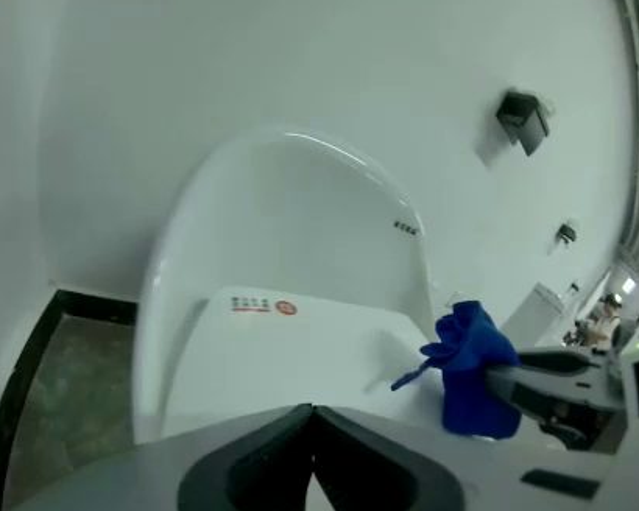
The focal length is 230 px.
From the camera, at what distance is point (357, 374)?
0.204m

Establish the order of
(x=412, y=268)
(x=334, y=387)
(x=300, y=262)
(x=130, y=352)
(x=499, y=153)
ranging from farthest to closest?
(x=499, y=153), (x=130, y=352), (x=412, y=268), (x=300, y=262), (x=334, y=387)

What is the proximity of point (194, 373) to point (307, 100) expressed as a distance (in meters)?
0.525

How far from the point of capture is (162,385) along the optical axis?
0.128 meters

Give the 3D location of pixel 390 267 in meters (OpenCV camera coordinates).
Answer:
(0.111, 0.017, 0.363)

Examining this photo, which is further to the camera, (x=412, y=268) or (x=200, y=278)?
(x=412, y=268)

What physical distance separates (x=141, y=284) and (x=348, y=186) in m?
0.565

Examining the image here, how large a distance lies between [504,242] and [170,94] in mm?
1302

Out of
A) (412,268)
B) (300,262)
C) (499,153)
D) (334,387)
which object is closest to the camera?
(334,387)

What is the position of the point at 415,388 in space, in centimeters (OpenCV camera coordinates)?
(10.7, 14.3, 22.2)

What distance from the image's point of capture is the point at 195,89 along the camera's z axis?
14.79 inches

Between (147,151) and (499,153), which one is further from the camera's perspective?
(499,153)

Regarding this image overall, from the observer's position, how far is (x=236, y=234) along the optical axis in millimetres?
227

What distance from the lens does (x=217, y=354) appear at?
15.9 centimetres

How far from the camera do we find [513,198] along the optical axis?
0.829 meters

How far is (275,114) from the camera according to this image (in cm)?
45.5

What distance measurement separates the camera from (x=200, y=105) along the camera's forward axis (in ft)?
1.292

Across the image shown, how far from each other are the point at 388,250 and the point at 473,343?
208mm

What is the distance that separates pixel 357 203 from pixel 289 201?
10.0 centimetres

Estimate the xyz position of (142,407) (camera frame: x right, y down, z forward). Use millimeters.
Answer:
(-118, 98, 112)

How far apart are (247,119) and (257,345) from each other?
449 millimetres

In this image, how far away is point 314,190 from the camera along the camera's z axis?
27.3cm

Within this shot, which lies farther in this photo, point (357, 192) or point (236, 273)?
point (357, 192)
